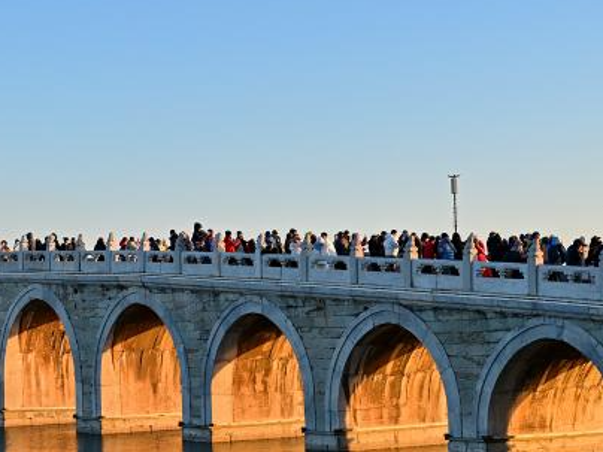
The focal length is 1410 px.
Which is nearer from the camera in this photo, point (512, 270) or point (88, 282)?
point (512, 270)

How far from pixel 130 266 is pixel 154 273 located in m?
1.02

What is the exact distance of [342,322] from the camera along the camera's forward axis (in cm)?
2778

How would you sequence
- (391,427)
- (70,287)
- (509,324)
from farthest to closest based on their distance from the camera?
(70,287), (391,427), (509,324)

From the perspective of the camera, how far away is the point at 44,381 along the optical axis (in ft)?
126

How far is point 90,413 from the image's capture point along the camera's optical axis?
112 feet

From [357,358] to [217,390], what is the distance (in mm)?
4415

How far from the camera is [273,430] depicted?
32.6 m

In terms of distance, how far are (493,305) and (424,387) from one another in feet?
19.1

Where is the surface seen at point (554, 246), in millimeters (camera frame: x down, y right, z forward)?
(383, 4408, 25564)

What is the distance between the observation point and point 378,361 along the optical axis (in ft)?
93.9

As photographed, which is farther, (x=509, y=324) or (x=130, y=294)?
(x=130, y=294)

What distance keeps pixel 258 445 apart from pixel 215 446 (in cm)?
98

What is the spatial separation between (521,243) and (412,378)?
4641 mm

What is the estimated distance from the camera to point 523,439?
2625 cm

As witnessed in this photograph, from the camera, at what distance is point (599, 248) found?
2589cm

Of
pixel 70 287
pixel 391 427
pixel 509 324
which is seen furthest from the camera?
pixel 70 287

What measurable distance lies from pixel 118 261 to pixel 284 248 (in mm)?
4337

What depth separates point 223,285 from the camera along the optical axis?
30.1 m

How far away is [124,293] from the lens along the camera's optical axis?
33.0 m

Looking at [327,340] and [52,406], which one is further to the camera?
[52,406]

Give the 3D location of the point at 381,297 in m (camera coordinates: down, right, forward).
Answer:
(1.35, 1.48, 26.85)

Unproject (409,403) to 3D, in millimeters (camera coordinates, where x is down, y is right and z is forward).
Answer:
(3733, 2251, 29963)
